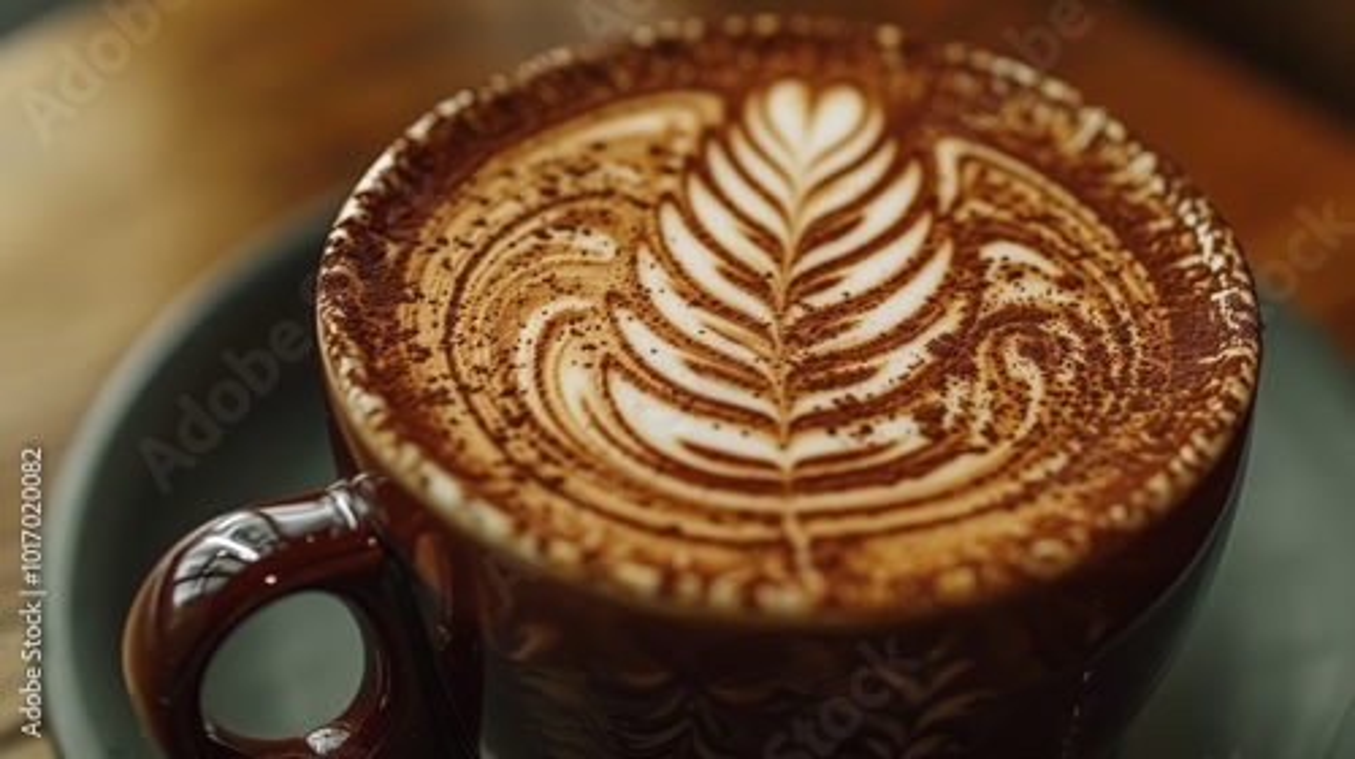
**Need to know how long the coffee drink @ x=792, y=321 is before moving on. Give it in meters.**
Somewhere around 0.096 m.

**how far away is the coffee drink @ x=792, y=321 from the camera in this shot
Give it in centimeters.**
The coffee drink @ x=792, y=321 sits about 27.2 cm away.

